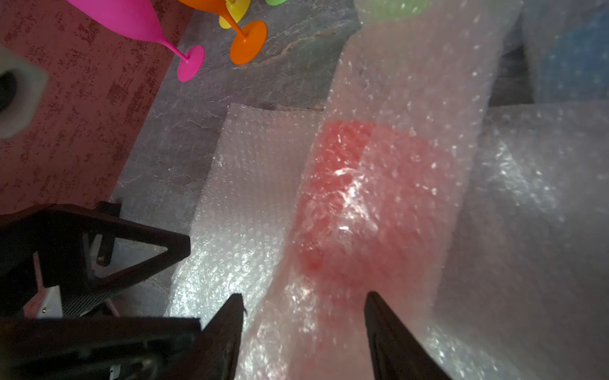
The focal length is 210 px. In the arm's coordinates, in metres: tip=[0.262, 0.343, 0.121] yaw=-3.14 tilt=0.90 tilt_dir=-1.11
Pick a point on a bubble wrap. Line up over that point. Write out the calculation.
Bubble wrap: pixel (244, 212)
Going straight down, the gripper lands at: (356, 288)
Gap right in the image: about -0.110 m
Gap up in the image: about 0.064 m
Image right, in the arm's axes = (cos(yaw), sin(yaw)) = (cos(-3.14), sin(-3.14)) = (-1.000, -0.002)
Image up, in the arm's axes = (-sin(yaw), cos(yaw)) = (0.002, -1.000)
Move = gap right * image right + gap up * image up = -0.110 * (-1.000, -0.002) + 0.064 * (0.002, -1.000) = (0.110, -0.064) m
Goal = tip + move = (0.262, 0.343) + (0.110, -0.064) = (0.372, 0.279) m
Distance to move = sqrt(0.110^2 + (-0.064)^2) = 0.127 m
Lined up before moving (within 0.02 m)? 0.127 >= 0.02, so no
